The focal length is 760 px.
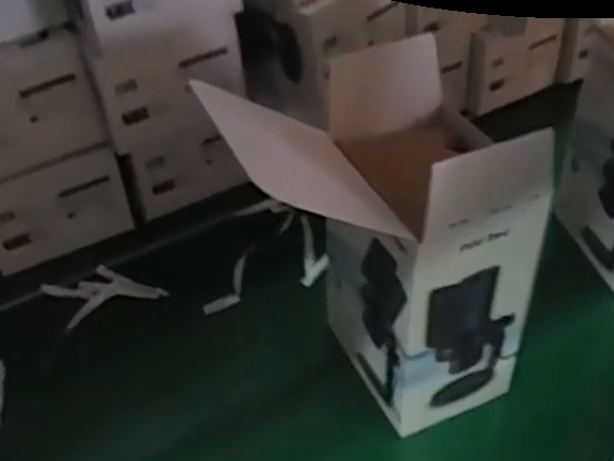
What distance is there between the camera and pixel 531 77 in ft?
3.587

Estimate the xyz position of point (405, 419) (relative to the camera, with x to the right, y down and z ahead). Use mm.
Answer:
(87, 166, 670)

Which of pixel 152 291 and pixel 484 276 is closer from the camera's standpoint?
pixel 484 276

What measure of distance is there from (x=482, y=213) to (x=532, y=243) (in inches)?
2.93

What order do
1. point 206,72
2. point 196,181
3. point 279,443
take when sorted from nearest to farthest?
point 279,443, point 206,72, point 196,181

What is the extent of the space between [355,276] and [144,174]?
1.124 feet

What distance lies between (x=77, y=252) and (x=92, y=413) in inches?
9.08

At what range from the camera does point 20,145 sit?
80.7 centimetres

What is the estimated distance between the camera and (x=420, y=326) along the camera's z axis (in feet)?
1.939

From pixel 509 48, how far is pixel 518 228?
0.540 metres

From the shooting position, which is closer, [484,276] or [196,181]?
[484,276]

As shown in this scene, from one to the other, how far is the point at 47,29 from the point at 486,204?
499 millimetres

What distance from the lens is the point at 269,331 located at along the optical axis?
817mm

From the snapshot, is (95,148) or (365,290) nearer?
(365,290)

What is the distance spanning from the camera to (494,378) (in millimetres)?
686

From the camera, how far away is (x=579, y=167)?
0.832 meters

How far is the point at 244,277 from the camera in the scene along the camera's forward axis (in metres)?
0.852

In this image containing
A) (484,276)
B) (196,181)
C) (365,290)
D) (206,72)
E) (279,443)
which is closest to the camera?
(484,276)

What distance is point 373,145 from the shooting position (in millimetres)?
634

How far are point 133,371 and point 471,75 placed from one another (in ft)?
1.987

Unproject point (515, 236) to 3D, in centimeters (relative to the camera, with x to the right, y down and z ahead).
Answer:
(15.7, 0.4, 57.0)

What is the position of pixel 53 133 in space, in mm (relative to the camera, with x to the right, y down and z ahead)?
(-268, -102, 820)

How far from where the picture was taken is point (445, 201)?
20.02 inches
